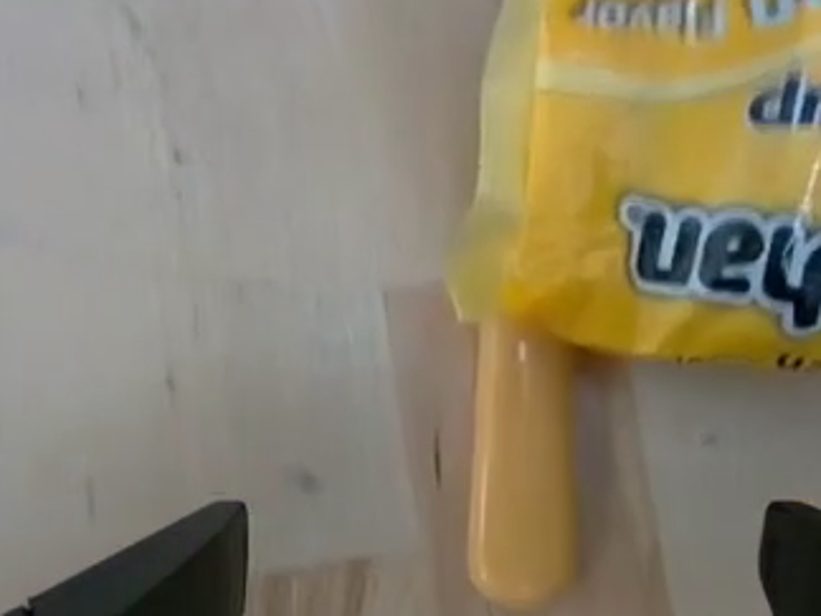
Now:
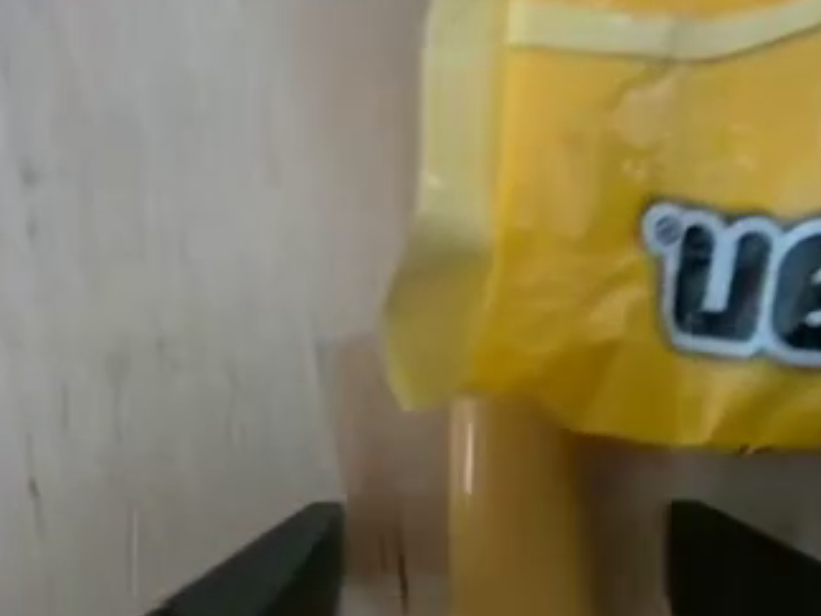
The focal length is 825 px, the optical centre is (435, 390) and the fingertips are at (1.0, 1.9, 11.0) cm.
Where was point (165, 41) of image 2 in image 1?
[284, 70]
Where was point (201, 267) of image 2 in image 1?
[300, 230]
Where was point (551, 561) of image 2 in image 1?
[546, 442]
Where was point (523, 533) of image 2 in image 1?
[528, 420]
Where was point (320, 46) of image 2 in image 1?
[398, 80]
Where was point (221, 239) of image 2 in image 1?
[317, 209]
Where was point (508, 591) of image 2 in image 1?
[516, 454]
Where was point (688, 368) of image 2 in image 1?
[644, 302]
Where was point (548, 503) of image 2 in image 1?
[546, 400]
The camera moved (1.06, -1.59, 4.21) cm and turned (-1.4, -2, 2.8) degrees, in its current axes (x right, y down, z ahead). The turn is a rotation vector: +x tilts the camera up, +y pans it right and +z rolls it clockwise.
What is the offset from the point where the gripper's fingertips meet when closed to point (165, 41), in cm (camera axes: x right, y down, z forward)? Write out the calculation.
In image 1: (284, 70)
Lens distortion: small
Without the rotation = (284, 70) rotated by (1.4, 2, -2.8) degrees = (296, 56)
Shift in x = 296 - 165 = 131 px
Pixels from centre = 296 - 435 = -139 px
Depth = (focal length * move right - pixels from centre * move ahead) / shift = (825 * 1.06 - (-139) * 4.21) / 131 = (874.5 - (-585.19)) / 131 = 1459.69 / 131 = 11.1 cm
Right of the camera = (x - centre x) * depth / focal length = (165 - 435) * 11.1 / 825 = -3.6 cm
Down from the camera = (y - centre y) * depth / focal length = (41 - 390) * 11.1 / 825 = -4.7 cm
Offset = (right, down, depth) - fingertips = (-3.6, -4.7, 11.1) - (1.0, 1.9, 11.0) = (-4.6, -6.6, 0.1) cm
Between the fingers? no
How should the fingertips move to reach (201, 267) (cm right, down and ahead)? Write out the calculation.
In image 1: (300, 230)
Lens distortion: small
Without the rotation = (300, 230) rotated by (1.4, 2, -2.8) degrees = (321, 216)
Shift in x = 321 - 201 = 120 px
Pixels from centre = 321 - 435 = -114 px
Depth = (focal length * move right - pixels from centre * move ahead) / shift = (825 * 1.06 - (-114) * 4.21) / 120 = (874.5 - (-479.94)) / 120 = 1354.44 / 120 = 11.3 cm
Right of the camera = (x - centre x) * depth / focal length = (201 - 435) * 11.3 / 825 = -3.2 cm
Down from the camera = (y - centre y) * depth / focal length = (267 - 390) * 11.3 / 825 = -1.7 cm
Offset = (right, down, depth) - fingertips = (-3.2, -1.7, 11.3) - (1.0, 1.9, 11.0) = (-4.2, -3.6, 0.3) cm
Between the fingers? no
